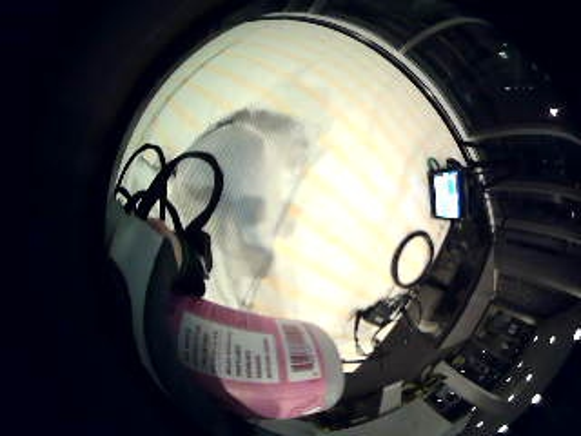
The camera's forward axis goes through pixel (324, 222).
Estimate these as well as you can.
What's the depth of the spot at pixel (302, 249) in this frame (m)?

0.236 m.

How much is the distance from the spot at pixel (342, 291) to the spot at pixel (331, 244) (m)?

0.114 m.

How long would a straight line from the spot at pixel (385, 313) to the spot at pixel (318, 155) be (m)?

0.403 m.

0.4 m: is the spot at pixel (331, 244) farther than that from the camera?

No.

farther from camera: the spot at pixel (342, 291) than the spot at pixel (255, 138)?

Yes.

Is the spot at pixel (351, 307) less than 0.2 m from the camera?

No.

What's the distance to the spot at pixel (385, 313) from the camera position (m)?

0.302 m.

